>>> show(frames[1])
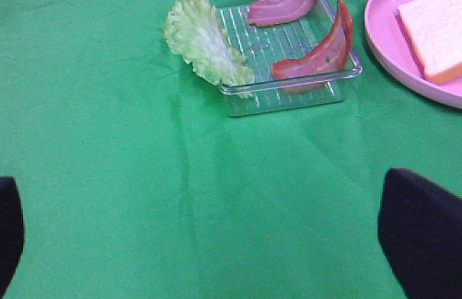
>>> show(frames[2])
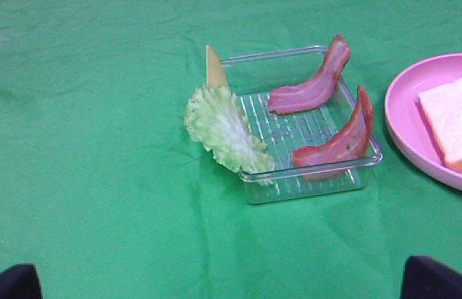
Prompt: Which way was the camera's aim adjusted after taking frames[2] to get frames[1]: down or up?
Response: down

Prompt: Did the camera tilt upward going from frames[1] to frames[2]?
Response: yes

